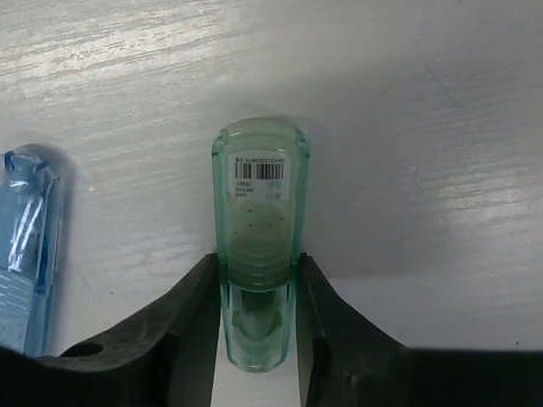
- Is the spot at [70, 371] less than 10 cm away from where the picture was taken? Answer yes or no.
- Yes
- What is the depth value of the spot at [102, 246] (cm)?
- Roughly 14.8 cm
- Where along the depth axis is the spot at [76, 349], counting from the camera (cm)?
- Roughly 7.6 cm
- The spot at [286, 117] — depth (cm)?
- Roughly 13.0 cm
